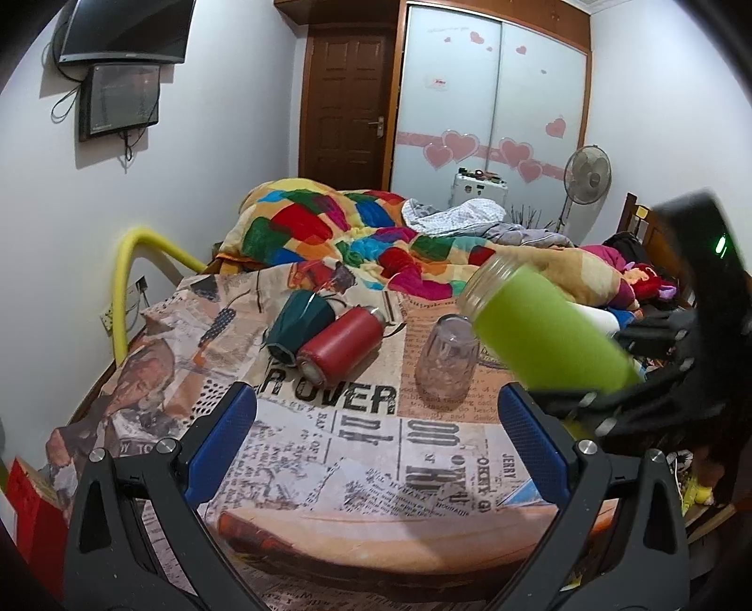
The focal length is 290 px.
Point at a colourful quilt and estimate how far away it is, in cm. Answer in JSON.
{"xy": [291, 219], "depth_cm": 75.1}
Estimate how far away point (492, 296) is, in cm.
15.8
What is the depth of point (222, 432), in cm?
7.8
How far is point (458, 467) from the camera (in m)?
0.258
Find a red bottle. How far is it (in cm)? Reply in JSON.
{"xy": [348, 340], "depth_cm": 33.8}
